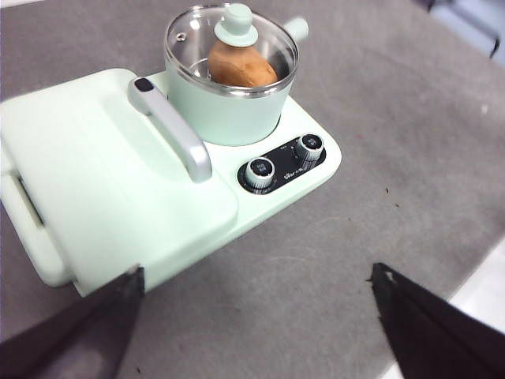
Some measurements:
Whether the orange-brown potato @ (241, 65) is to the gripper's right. Nope
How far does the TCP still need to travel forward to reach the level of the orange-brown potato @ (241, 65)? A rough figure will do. Along the tool axis, the orange-brown potato @ (241, 65) sits beyond the tool tip by 0.34 metres.
